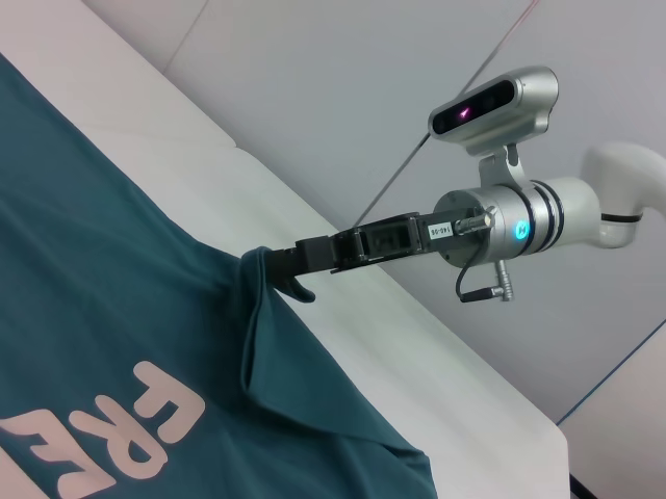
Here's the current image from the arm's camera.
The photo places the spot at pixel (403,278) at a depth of 915 mm.
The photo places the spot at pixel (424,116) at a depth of 875 mm.
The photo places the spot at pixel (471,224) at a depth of 433 mm.
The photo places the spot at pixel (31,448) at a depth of 280 mm.
